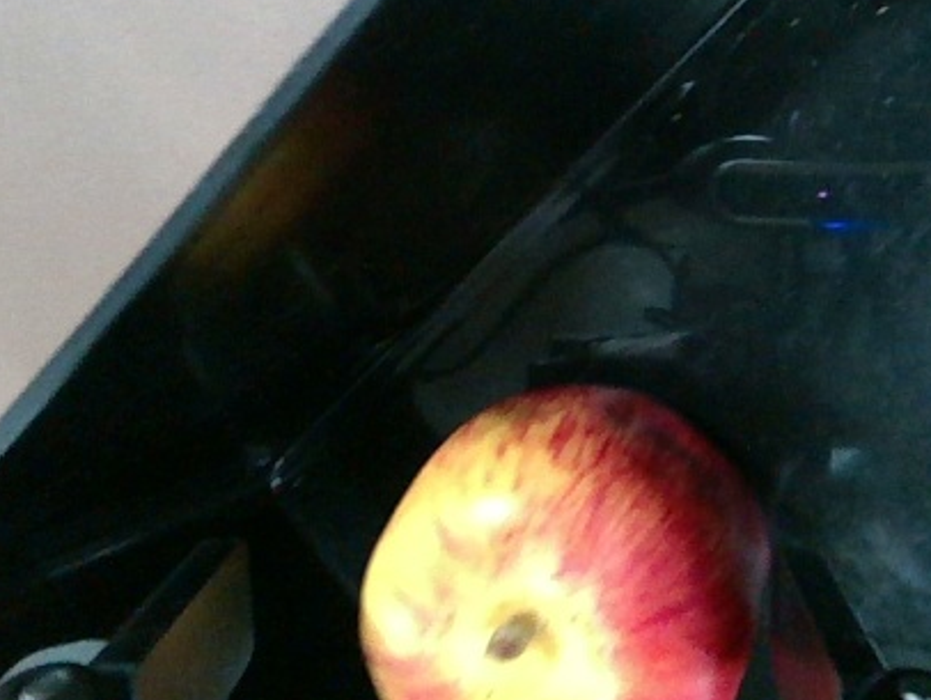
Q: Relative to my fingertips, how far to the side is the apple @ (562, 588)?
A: 10 mm to the right
